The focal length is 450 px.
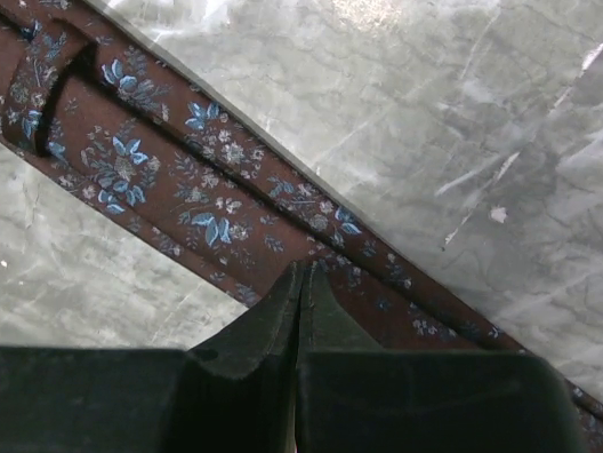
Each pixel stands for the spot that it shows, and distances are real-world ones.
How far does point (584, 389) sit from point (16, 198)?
0.242 meters

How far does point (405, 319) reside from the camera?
6.43 inches

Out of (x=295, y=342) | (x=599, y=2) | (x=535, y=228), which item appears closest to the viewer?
(x=295, y=342)

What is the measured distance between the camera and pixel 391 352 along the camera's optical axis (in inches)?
1.35

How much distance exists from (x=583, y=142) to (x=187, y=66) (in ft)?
0.449

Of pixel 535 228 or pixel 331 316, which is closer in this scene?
pixel 331 316

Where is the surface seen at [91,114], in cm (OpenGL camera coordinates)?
(-7.3, 3.9, -15.8)

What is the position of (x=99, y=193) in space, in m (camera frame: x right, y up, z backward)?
(-0.077, 0.013, -0.174)

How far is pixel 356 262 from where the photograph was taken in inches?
6.47

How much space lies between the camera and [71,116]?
0.520 ft

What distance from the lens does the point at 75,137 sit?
6.33 inches

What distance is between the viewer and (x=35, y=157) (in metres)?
0.173

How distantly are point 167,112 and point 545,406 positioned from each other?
154mm

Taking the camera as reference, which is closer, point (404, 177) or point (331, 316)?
point (331, 316)

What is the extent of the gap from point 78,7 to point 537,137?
6.38 inches

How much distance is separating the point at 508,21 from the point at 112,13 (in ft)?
0.441

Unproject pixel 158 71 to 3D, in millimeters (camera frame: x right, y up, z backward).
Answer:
(-50, 54, -157)

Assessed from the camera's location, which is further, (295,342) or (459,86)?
(459,86)

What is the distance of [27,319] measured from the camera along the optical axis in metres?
0.213

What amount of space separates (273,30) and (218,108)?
0.032 meters

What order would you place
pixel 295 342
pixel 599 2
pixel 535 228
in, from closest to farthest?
pixel 295 342
pixel 599 2
pixel 535 228

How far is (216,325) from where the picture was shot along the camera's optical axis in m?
0.192

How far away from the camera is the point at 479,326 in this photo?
0.163m
